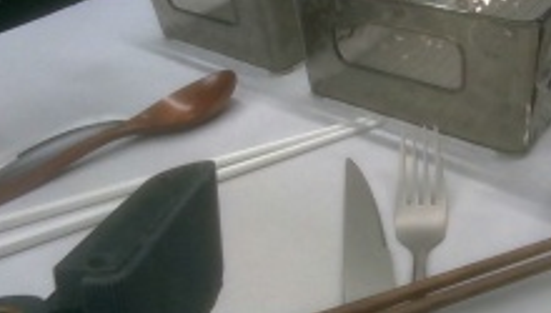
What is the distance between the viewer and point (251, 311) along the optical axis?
9.04 inches

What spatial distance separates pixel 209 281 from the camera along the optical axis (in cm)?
9.5

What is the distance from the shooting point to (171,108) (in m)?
0.351

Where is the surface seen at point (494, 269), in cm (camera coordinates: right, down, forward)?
(8.5, 4.4, 20.2)

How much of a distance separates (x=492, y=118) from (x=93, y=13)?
0.420 metres

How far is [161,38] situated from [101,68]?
0.186ft

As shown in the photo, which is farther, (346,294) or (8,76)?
(8,76)

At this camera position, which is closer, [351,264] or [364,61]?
[351,264]

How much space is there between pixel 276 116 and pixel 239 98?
0.040 meters

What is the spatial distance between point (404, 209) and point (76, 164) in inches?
7.93

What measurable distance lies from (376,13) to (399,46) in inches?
0.84

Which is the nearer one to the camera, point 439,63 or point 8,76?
point 439,63

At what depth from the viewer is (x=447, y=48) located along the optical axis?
273 mm

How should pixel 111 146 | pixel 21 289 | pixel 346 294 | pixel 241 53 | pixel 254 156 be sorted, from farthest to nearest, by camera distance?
pixel 241 53 > pixel 111 146 > pixel 254 156 > pixel 21 289 > pixel 346 294

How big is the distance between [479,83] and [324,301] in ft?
0.423

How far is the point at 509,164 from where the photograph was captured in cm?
26.6

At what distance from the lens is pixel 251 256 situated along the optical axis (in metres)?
0.255

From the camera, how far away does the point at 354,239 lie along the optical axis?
247 mm

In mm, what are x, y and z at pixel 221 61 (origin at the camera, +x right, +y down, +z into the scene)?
(-39, -72, 422)

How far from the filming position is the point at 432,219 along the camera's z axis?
0.246m

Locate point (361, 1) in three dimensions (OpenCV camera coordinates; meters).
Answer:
(0.046, -0.081, 0.282)

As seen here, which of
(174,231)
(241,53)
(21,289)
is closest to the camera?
(174,231)

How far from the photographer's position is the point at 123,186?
1.040ft
